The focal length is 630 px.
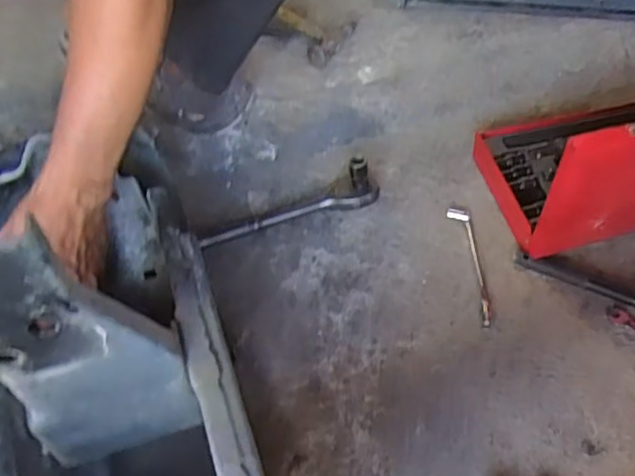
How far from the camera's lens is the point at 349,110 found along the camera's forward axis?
85.7 centimetres

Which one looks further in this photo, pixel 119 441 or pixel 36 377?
pixel 119 441

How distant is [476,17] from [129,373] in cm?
72.6

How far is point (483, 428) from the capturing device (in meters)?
0.581

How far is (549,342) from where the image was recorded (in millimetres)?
630

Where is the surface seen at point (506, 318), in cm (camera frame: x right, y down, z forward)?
(20.8, 8.8, 65.8)

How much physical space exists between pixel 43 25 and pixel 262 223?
0.449 m

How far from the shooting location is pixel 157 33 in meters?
0.567

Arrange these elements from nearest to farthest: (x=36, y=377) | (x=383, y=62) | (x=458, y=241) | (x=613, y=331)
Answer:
(x=36, y=377) < (x=613, y=331) < (x=458, y=241) < (x=383, y=62)

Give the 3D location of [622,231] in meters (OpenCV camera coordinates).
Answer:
(0.362, -0.009, 0.696)

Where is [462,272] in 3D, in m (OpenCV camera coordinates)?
(0.170, 0.040, 0.708)

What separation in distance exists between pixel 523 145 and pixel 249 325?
41.0 centimetres

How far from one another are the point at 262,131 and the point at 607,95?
51.8 centimetres

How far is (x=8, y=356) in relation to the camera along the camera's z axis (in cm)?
43.7

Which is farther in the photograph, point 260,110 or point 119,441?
point 260,110

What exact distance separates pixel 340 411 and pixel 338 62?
495mm

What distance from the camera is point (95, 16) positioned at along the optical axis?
1.759 ft

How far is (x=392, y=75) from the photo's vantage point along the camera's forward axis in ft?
2.910

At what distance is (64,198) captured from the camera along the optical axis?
1.911 feet

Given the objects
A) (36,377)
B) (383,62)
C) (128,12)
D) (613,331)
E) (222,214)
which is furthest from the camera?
(383,62)

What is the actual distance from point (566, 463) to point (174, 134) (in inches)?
23.74

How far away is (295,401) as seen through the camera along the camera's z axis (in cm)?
62.7
